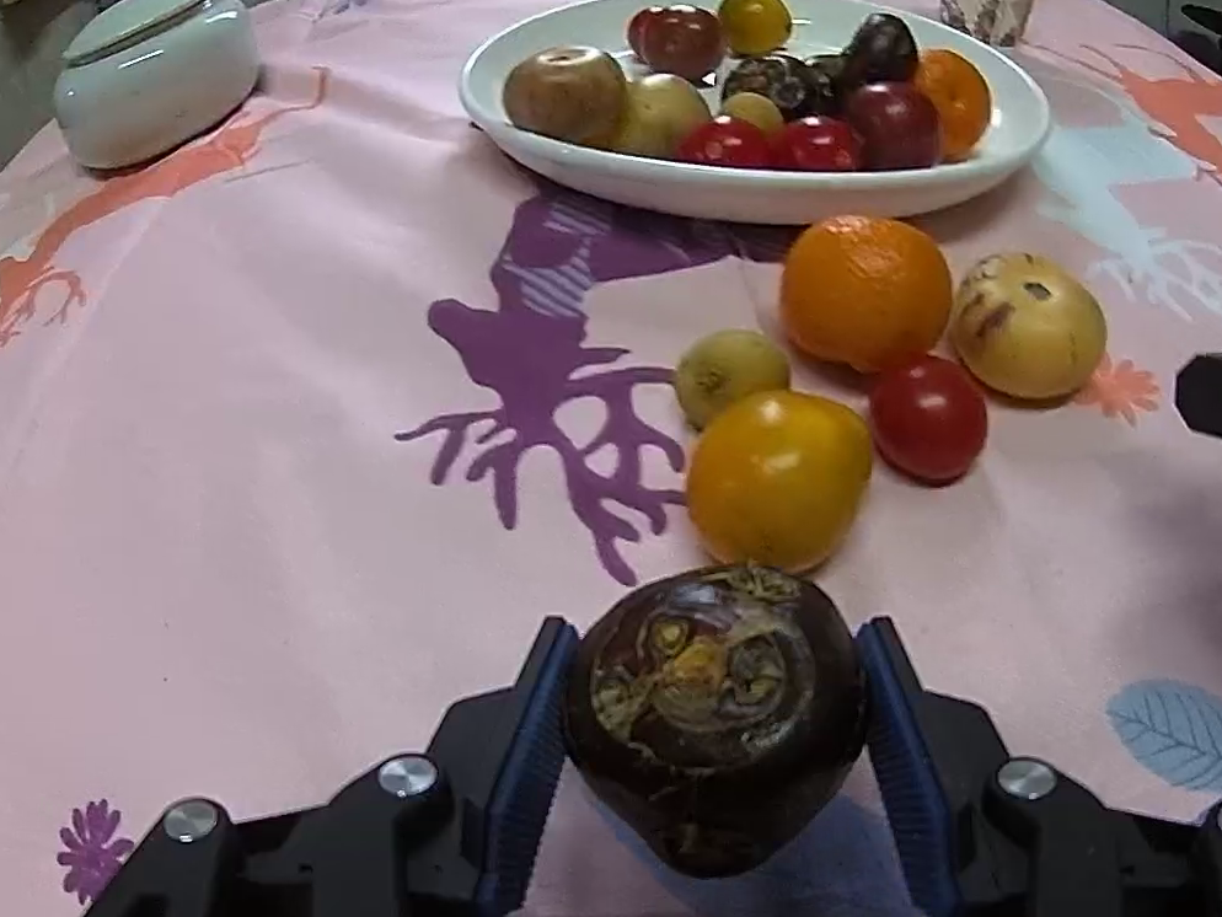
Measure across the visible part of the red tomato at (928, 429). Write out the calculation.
Actual span: about 3.1 cm
Endpoints: (928, 355), (928, 481)
Span in pixels = 481 - 355 = 126 px
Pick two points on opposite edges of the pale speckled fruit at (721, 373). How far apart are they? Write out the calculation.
Actual span: about 2.7 cm
Endpoints: (676, 395), (777, 347)
Span in pixels = sqrt((777 - 676)^2 + (395 - 347)^2) = 112 px
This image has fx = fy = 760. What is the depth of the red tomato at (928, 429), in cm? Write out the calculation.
Depth = focal length * actual span / span in pixels = 760 * 3.1 / 126 = 18.7 cm
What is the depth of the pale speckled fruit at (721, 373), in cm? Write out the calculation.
Depth = focal length * actual span / span in pixels = 760 * 2.7 / 112 = 18.3 cm
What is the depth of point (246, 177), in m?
0.286
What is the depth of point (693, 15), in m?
0.318
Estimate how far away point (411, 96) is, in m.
0.333
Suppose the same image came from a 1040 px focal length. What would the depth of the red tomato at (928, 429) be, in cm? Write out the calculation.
Depth = focal length * actual span / span in pixels = 1040 * 3.1 / 126 = 25.6 cm
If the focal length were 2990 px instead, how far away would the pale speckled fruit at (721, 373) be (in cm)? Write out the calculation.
Depth = focal length * actual span / span in pixels = 2990 * 2.7 / 112 = 72.1 cm
